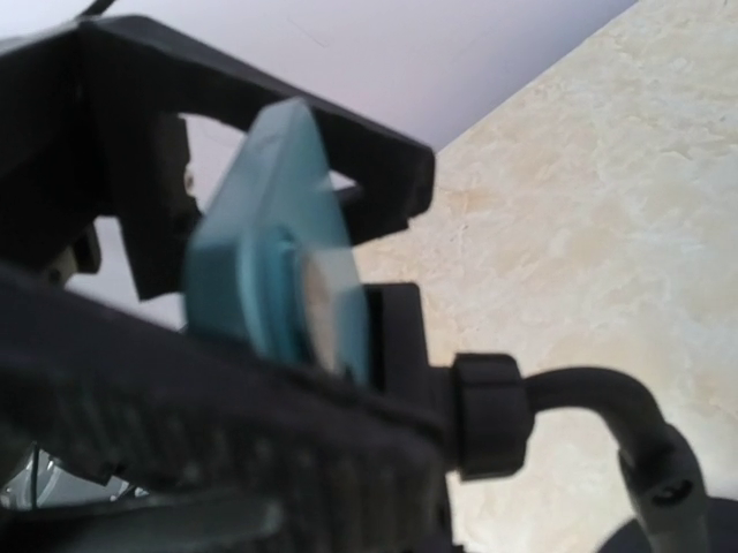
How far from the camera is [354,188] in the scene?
12.6cm

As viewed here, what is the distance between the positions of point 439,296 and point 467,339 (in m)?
0.054

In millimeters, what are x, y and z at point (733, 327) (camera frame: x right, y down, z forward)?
(201, 28, 287)

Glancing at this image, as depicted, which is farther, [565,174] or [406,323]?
[565,174]

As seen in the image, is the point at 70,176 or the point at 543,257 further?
the point at 543,257

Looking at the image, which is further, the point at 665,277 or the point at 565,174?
the point at 565,174

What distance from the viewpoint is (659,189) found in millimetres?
372

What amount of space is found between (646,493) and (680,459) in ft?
0.035

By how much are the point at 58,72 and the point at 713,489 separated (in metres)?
0.306

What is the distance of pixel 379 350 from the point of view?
0.121 m

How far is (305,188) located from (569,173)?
39.3 centimetres

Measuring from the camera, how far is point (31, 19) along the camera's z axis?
46.3 centimetres

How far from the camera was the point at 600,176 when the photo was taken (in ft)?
1.358

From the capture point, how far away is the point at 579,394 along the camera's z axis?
0.109 m

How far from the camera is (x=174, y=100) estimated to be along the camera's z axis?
0.373 feet

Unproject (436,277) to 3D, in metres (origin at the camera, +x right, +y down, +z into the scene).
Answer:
(0.058, 0.000, 0.468)

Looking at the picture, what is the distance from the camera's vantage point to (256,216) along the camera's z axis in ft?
0.208

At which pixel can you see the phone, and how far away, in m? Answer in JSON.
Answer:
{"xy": [265, 249], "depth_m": 0.061}
